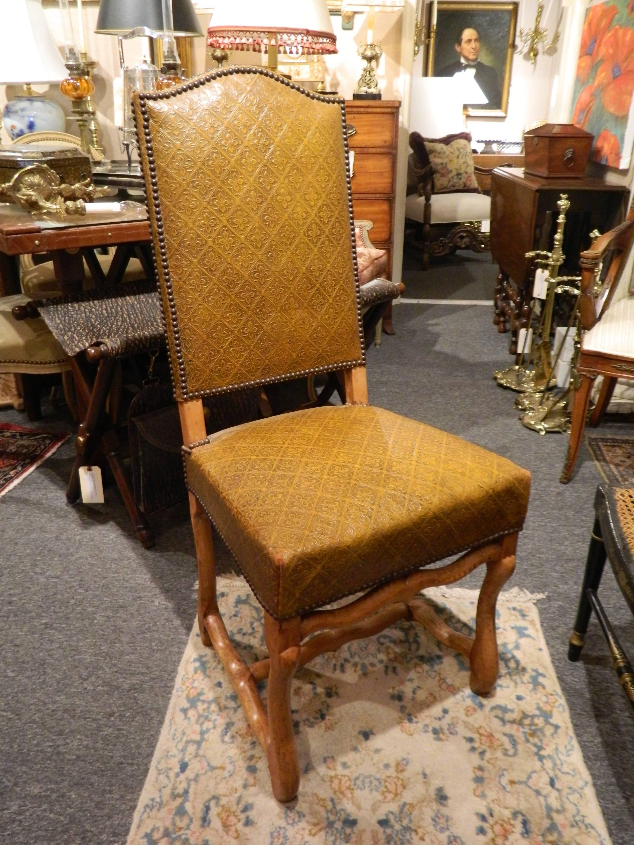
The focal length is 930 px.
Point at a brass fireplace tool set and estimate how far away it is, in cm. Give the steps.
Pixel: (540, 349)
Edge pixels: (537, 430), (564, 194)
Size in pixels = sqrt((564 - 537)^2 + (430 - 194)^2) = 238 px
True size ≈ 84.5 cm
Distance from the camera = focal length * true size / size in pixels = 930 * 84.5 / 238 = 330.2 cm
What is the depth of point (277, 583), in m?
1.676
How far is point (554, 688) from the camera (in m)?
2.073
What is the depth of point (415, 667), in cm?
212.7
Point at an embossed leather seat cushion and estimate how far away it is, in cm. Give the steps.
Pixel: (348, 499)
Edge pixels: (204, 504), (528, 492)
Size in pixels = sqrt((528 - 204)^2 + (504 - 492)^2) = 324 px
True size ≈ 62.9 cm
Distance from the camera = focal length * true size / size in pixels = 930 * 62.9 / 324 = 180.5 cm
